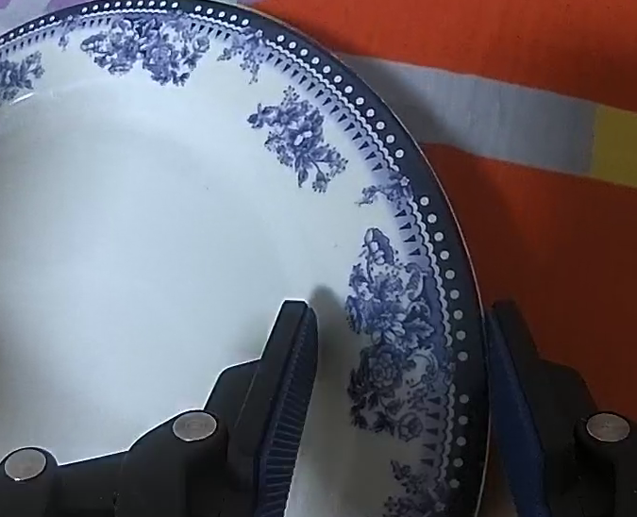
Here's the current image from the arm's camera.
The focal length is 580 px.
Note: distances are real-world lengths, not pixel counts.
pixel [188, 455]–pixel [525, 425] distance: 1.9 inches
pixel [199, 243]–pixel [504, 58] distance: 4.0 inches
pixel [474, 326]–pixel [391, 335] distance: 0.6 inches
